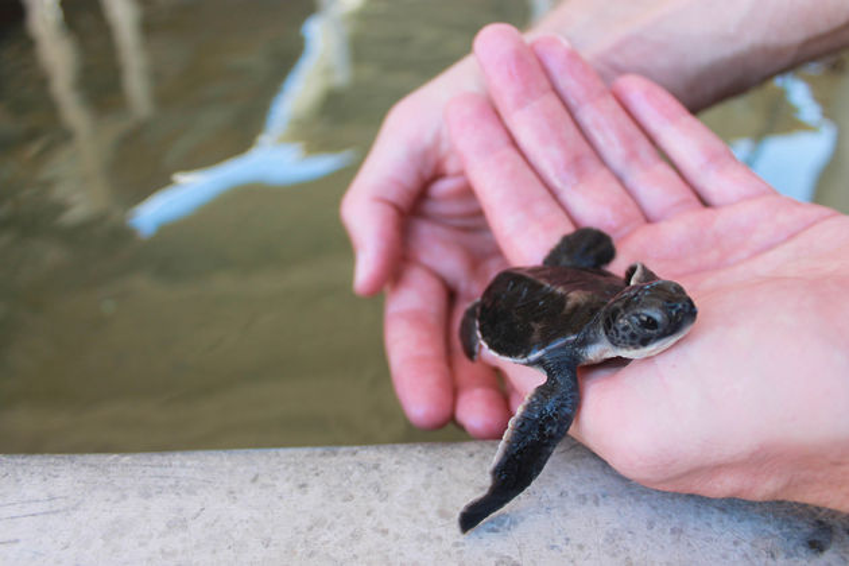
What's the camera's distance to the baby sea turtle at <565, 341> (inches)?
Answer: 8.8 inches
